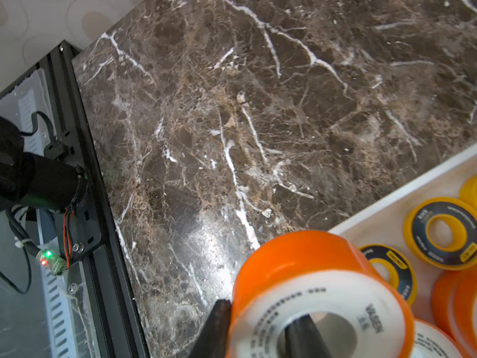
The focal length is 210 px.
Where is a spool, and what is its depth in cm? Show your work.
Position in the image: (455, 256)
Opposite edges: (431, 264), (464, 202)
Span in pixels = sqrt((464 - 431)^2 + (264 - 202)^2) = 70 px
Physical span ≈ 5.7 cm
Depth = focal length * physical span / span in pixels = 210 * 5.7 / 70 = 17.1 cm
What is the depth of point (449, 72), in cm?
22.7
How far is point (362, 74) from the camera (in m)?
0.251
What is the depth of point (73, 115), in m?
0.364
